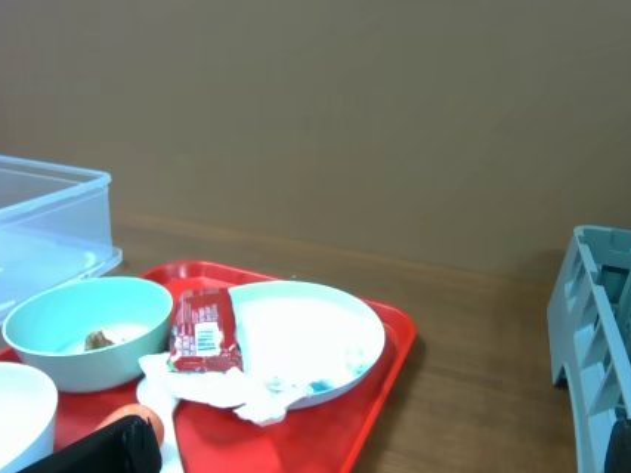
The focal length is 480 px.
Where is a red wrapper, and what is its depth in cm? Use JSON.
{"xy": [204, 348], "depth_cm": 36.3}
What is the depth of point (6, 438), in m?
0.305
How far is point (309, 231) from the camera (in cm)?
66.7
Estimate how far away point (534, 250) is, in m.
0.601
